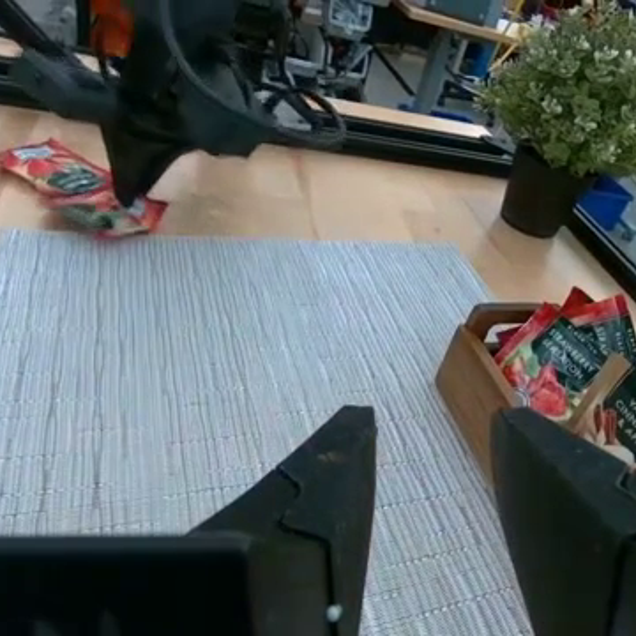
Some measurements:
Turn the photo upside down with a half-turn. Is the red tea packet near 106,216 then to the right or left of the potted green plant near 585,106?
right

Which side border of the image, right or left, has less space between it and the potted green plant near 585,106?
right

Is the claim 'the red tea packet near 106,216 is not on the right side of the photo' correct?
yes

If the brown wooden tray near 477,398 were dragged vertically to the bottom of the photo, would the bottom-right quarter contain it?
yes

